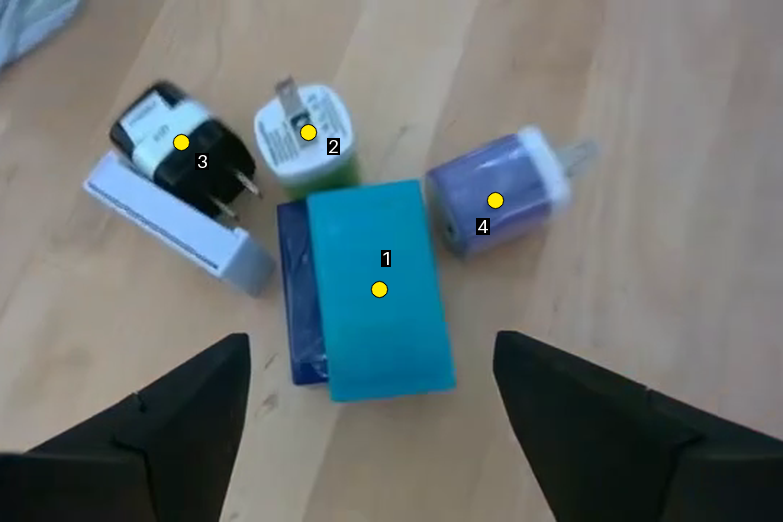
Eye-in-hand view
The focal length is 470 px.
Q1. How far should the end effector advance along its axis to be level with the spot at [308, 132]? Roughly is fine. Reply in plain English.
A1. The forward offset of the spot at [308, 132] from the gripper's fingertips along the approach axis is 2 in.

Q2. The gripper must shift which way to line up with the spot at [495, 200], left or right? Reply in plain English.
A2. The spot at [495, 200] is positioned to the gripper's right.

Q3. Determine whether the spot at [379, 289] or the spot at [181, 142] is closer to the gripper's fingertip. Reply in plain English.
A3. Of the spot at [379, 289] and the spot at [181, 142], the one closer to the gripper's fingertips is the spot at [379, 289].

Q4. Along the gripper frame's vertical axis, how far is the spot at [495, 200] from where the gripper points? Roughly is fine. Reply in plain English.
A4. In the gripper's frame, the spot at [495, 200]'s up/down displacement from the approach line is 1 in up.

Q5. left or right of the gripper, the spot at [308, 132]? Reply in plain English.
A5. To line up with the spot at [308, 132], the gripper must shift left.

